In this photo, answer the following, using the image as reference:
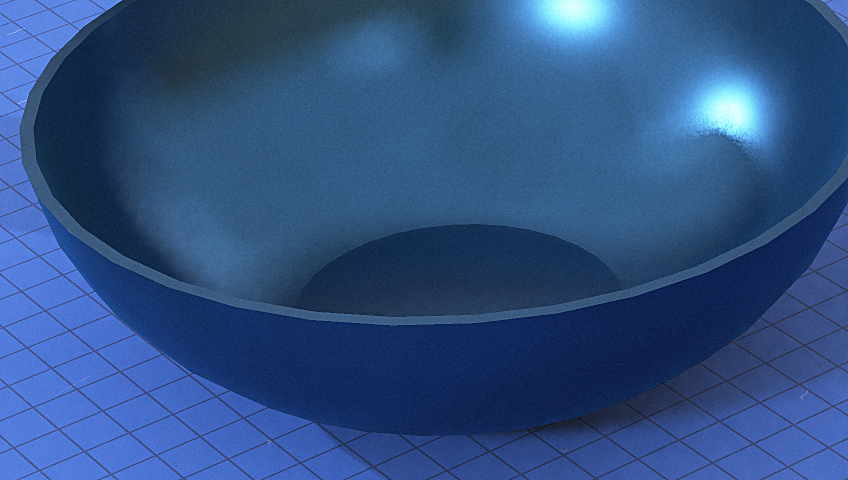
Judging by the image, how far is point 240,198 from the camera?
2.594ft

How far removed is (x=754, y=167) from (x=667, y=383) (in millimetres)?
61

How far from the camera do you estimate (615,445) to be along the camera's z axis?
720 millimetres

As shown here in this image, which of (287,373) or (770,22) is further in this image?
(770,22)

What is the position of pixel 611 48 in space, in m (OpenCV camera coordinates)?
(0.044, -0.045, 0.807)

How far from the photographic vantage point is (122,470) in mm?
722

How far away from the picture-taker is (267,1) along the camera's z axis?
80.7cm

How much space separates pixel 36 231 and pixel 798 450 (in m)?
0.20

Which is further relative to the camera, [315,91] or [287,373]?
[315,91]

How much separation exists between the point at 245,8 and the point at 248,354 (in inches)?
5.91

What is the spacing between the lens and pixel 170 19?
0.79 m

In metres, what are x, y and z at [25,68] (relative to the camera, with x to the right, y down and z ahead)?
(-0.103, -0.044, 0.883)

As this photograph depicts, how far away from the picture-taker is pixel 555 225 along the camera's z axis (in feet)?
2.59

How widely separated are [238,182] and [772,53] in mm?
126

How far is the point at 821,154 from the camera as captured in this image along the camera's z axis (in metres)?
0.75

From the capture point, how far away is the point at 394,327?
658 millimetres

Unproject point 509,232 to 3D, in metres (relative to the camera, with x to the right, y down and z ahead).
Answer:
(0.020, -0.002, 0.790)

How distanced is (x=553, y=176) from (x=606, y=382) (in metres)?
0.13

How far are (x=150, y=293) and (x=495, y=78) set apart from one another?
15.9cm

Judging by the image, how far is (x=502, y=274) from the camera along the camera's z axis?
2.541ft

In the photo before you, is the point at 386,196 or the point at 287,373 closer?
the point at 287,373
